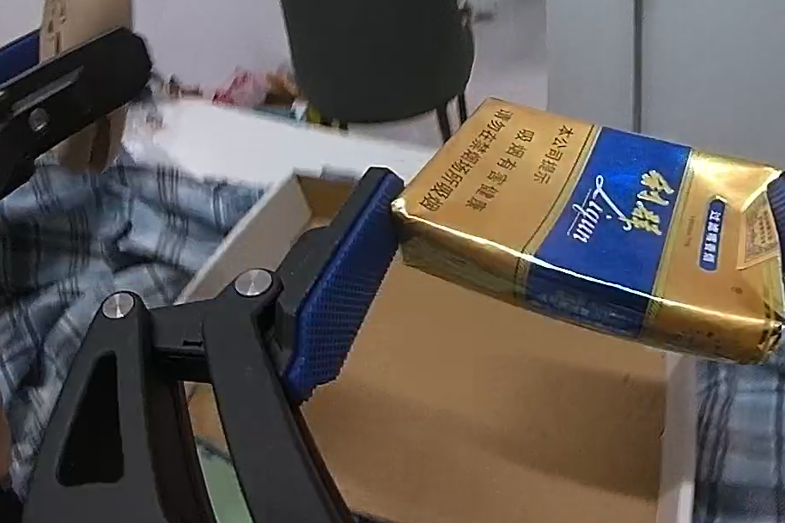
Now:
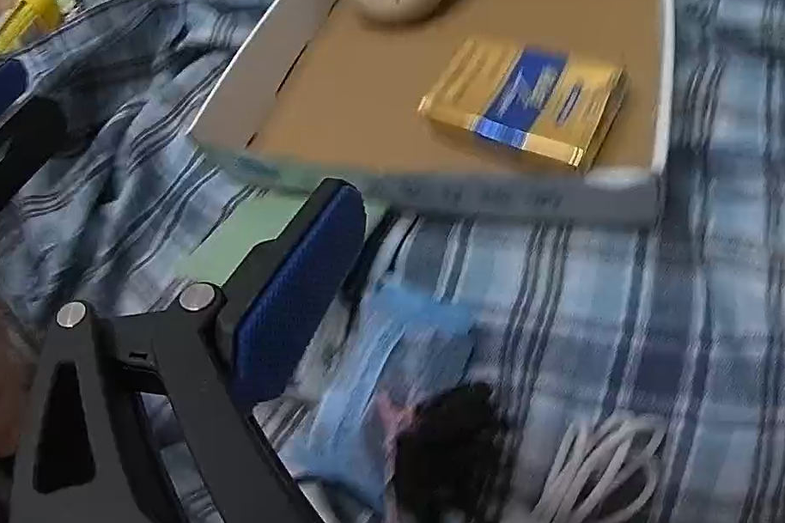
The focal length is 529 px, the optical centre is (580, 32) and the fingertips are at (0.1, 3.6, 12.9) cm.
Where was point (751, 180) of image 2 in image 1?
[761, 513]
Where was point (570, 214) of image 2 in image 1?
out of view
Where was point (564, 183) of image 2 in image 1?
out of view
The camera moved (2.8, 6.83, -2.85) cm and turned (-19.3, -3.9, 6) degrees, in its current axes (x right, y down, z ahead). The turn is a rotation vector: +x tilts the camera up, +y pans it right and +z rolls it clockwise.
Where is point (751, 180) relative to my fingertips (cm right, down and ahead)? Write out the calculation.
In image 1: (761, 513)
Lens distortion: too large to triangulate
Depth by eye ≈ 22.1 cm
Right of the camera ≈ 7.7 cm
Down from the camera ≈ 6.6 cm
From the fingertips = (right, down, depth) - fingertips = (7.7, 6.6, 22.1) - (0.1, 3.6, 12.9) = (7.6, 3.0, 9.2) cm
Would the fingertips close on that exact spot? no
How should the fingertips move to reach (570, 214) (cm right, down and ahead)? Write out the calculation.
In image 1: out of view, so can't triangulate
Depth by eye ≈ 19.1 cm
Right of the camera ≈ -0.4 cm
Down from the camera ≈ 6.8 cm
From the fingertips = (right, down, depth) - fingertips = (-0.4, 6.8, 19.1) - (0.1, 3.6, 12.9) = (-0.5, 3.2, 6.2) cm
Would the fingertips close on that exact spot? no
